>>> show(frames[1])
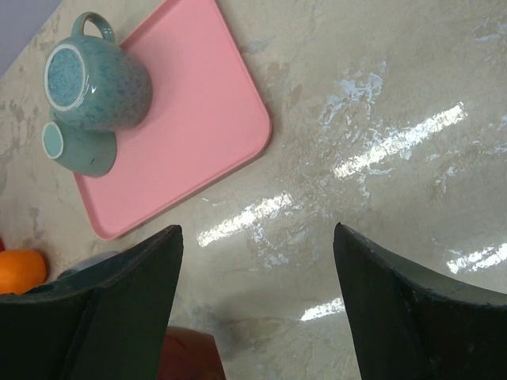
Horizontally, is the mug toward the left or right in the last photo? left
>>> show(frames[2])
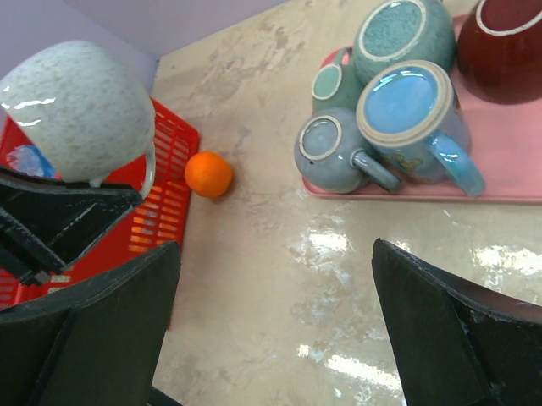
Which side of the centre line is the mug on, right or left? right
